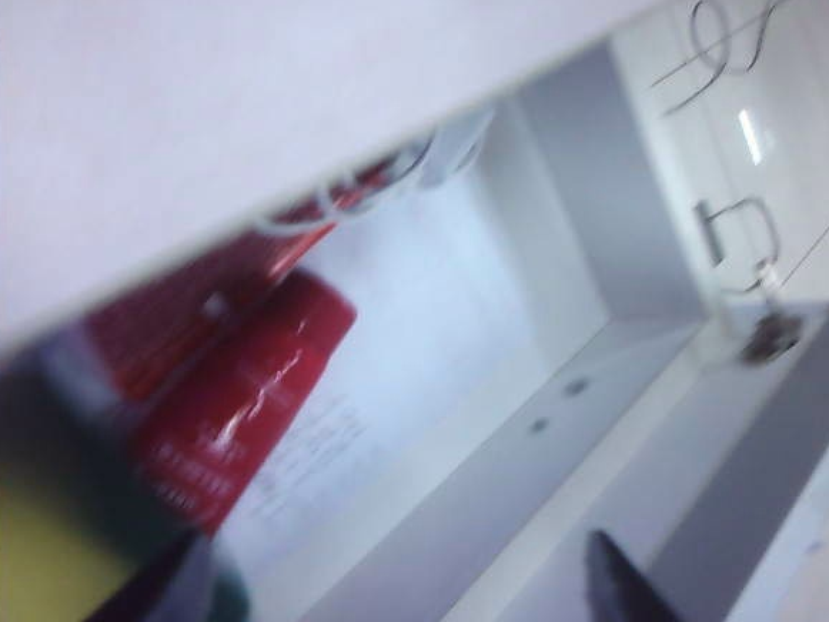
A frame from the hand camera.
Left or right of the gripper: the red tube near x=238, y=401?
left
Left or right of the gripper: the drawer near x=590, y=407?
right
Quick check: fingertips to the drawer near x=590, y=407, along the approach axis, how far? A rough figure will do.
18 cm
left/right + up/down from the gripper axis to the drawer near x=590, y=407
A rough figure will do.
right: 7 cm, then down: 13 cm
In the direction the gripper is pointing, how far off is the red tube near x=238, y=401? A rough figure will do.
11 cm
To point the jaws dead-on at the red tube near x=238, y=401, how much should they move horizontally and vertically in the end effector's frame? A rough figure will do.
left: 7 cm, then down: 7 cm
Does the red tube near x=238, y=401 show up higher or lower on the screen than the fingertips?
higher
